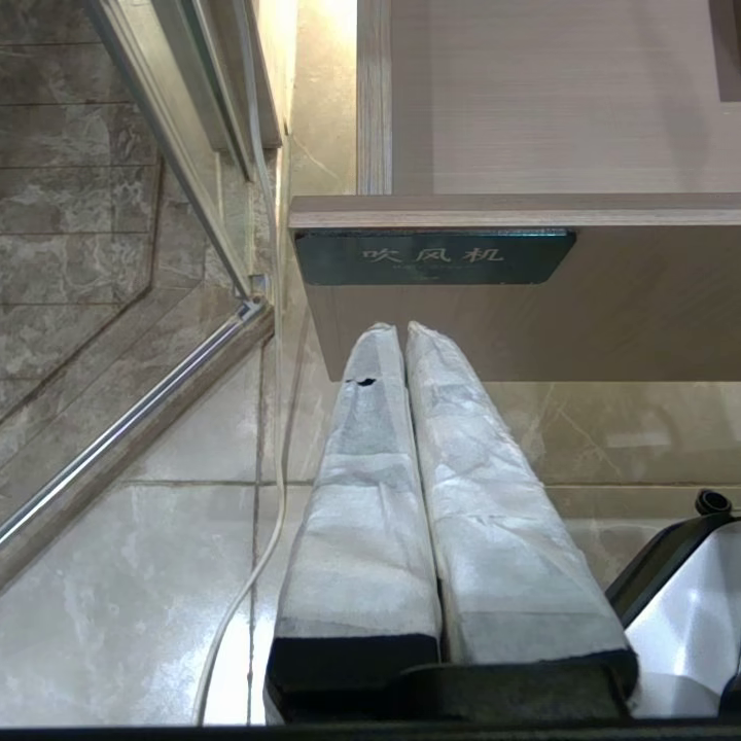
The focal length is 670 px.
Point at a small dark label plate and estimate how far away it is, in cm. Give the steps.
Pixel: (432, 256)
Edges: (298, 257), (566, 256)
Size in the image = √((566 − 298)² + (257 − 256)²) = 268 px
Actual size ≈ 10.2 cm
Distance from the camera = focal length × actual size ÷ size in the image = 670 × 10.2 ÷ 268 = 25.5 cm
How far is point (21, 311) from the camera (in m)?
0.656
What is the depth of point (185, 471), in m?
0.636
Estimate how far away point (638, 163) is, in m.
0.442
